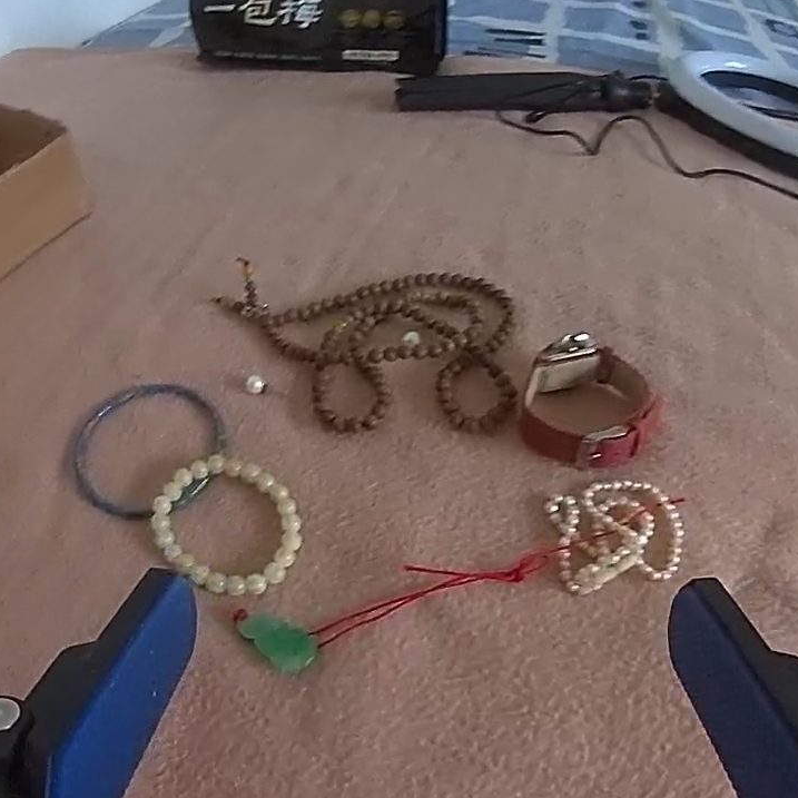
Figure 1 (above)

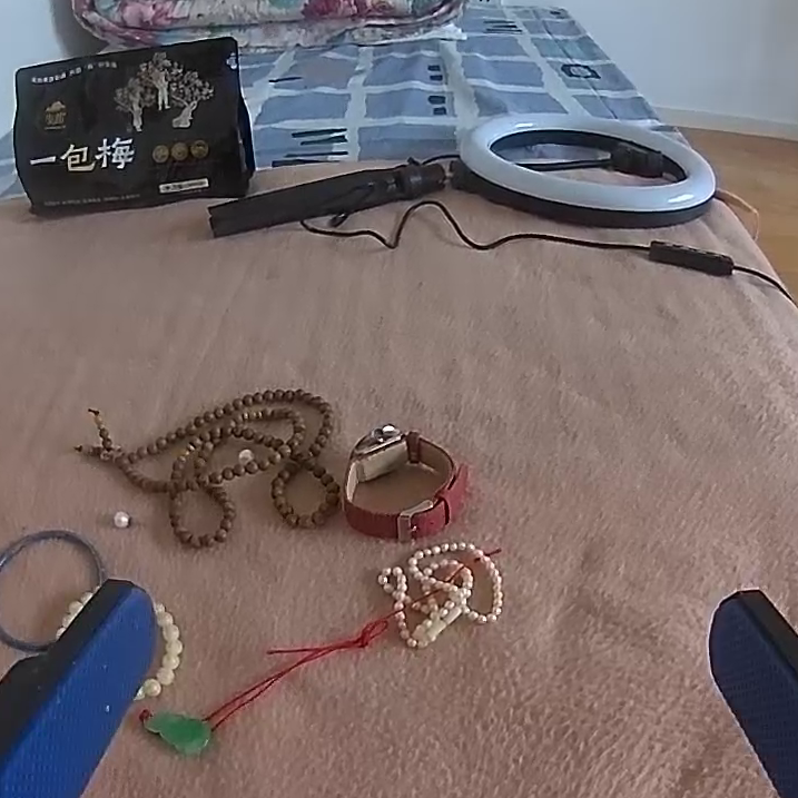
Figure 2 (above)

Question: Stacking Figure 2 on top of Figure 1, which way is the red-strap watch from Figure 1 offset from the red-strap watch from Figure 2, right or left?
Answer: right

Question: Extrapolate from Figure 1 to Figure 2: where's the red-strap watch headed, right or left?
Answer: left

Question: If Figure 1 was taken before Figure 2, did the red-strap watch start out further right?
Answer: yes

